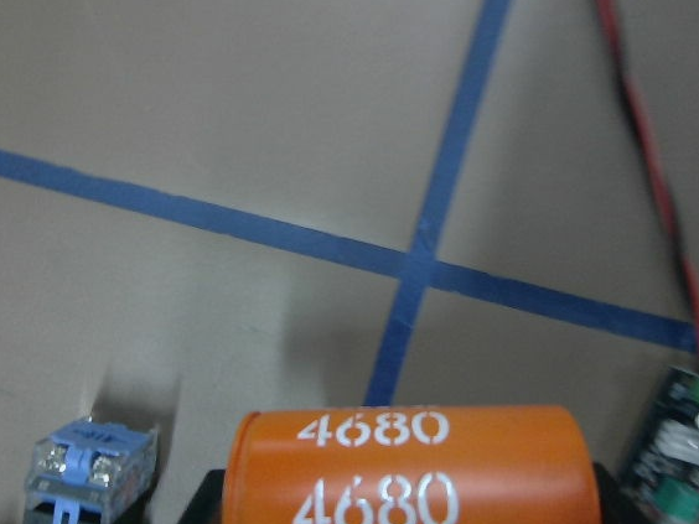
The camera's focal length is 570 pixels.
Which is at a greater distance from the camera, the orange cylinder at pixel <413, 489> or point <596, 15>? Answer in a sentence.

Comparing the orange cylinder at pixel <413, 489> with point <596, 15>, the object at greater depth is point <596, 15>.

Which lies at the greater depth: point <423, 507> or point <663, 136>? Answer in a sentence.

Of point <423, 507> and point <663, 136>, the one sitting further away is point <663, 136>.

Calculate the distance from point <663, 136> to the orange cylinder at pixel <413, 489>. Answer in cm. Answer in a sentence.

From point <663, 136> to the orange cylinder at pixel <413, 489> it is 15.7 cm.

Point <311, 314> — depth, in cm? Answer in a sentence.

Seen from the camera, point <311, 314> lies at a depth of 21.2 cm.

